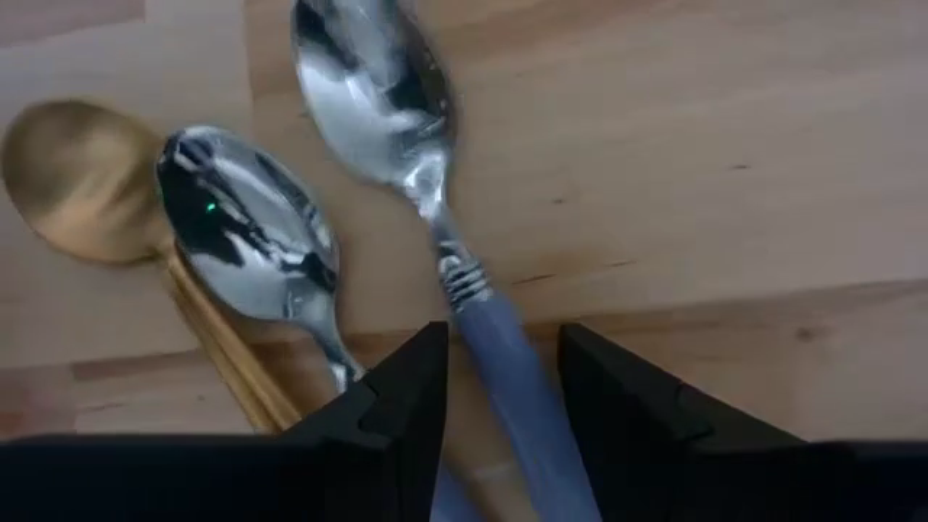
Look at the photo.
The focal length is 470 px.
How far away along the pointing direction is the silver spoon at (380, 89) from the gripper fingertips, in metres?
0.013 m along the approach axis.
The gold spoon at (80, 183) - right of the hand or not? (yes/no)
No.
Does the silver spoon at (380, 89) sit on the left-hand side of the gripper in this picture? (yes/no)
Yes.
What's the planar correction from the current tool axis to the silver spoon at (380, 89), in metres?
Move 0.029 m left and 0.057 m up.
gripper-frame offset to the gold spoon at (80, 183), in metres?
It's 0.101 m left, 0.036 m up and 0.012 m forward.
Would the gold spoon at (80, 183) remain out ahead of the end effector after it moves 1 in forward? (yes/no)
No.
